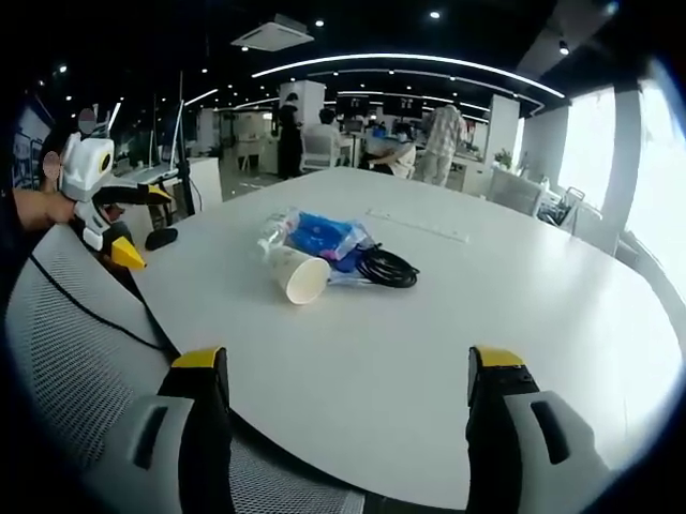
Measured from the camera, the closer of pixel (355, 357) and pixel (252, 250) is pixel (355, 357).
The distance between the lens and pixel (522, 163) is 3690 mm.
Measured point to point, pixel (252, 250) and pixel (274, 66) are 5668 mm apart.
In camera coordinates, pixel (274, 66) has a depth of 3763 mm.
